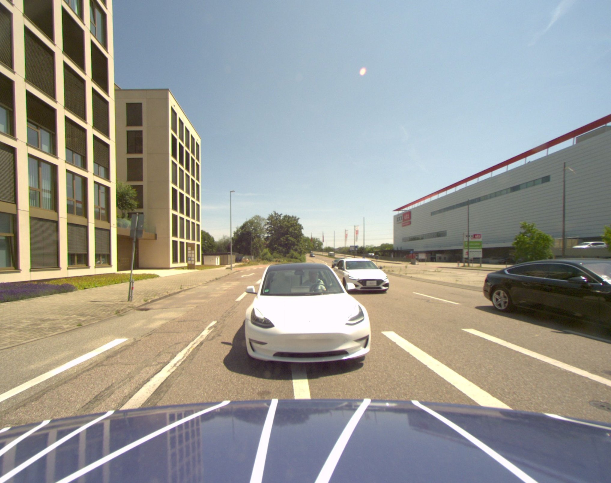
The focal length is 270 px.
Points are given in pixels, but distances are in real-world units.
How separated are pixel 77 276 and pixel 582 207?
304 feet

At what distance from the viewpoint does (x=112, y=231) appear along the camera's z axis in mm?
21249

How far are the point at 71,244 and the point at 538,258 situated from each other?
172 ft

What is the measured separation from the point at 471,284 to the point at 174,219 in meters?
33.5

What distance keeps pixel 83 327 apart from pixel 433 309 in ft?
33.5

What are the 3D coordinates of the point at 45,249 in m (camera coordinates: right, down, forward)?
(-15.70, 0.43, 14.74)

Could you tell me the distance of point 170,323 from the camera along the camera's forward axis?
7.14 m

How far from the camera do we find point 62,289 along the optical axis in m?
11.1

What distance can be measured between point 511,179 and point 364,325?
344 ft

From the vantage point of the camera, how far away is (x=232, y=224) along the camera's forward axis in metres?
34.7

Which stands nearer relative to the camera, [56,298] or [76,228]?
[56,298]

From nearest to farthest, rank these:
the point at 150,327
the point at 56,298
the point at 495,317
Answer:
the point at 150,327, the point at 495,317, the point at 56,298

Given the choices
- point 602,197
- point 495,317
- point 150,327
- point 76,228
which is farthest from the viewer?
point 602,197

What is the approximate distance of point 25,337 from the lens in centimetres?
566

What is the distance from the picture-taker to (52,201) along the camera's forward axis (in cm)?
1573

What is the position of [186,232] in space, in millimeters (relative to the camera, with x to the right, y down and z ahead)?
(-18084, -1264, 39462)

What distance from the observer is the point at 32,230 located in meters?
14.0

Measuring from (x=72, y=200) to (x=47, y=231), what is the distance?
3194 millimetres

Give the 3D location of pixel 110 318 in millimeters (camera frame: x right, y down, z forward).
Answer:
(-6169, 2424, 7805)

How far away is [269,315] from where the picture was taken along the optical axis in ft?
13.2

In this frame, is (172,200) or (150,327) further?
(172,200)

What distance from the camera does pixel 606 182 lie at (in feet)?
212

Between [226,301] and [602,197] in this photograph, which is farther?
[602,197]
